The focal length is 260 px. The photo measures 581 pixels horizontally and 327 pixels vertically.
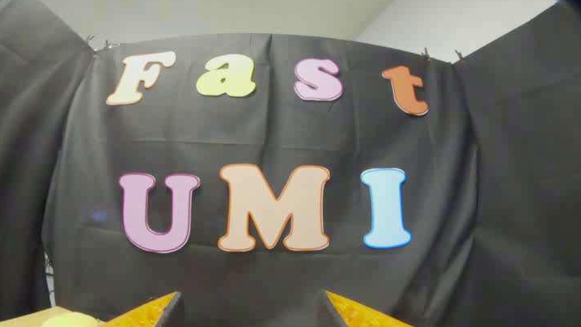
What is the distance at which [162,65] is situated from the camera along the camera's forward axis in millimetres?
1096

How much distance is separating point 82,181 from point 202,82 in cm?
70.4

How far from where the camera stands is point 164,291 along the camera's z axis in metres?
0.746

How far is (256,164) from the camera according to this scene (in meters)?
0.936

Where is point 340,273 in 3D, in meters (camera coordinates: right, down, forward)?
(0.178, 0.415, 0.813)

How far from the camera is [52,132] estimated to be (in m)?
0.810

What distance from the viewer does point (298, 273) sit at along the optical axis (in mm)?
811

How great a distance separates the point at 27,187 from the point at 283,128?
1075 millimetres

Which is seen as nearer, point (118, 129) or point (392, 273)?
point (392, 273)

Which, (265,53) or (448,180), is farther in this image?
(265,53)

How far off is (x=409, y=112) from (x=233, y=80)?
76.4cm

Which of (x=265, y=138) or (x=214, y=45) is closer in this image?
(x=265, y=138)

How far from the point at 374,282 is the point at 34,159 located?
1422 mm

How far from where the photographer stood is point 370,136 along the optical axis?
1.000 meters

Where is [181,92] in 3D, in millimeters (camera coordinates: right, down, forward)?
(-451, -360, 1035)

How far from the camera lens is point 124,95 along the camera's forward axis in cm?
101.2

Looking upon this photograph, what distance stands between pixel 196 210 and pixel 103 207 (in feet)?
1.278

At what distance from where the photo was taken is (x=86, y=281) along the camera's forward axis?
2.272ft

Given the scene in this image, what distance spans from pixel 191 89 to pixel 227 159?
417mm

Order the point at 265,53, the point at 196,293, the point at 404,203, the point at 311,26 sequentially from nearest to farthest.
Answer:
the point at 196,293, the point at 404,203, the point at 265,53, the point at 311,26

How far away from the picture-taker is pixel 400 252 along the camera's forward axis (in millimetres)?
834

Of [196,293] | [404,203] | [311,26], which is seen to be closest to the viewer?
[196,293]

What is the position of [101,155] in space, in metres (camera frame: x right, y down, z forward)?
(-0.764, -0.064, 0.891)
